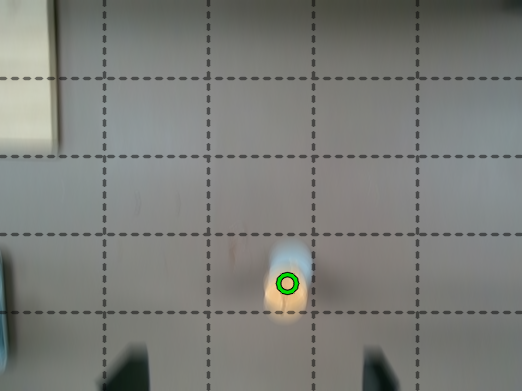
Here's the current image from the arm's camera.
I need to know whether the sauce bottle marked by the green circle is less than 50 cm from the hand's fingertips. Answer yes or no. Yes
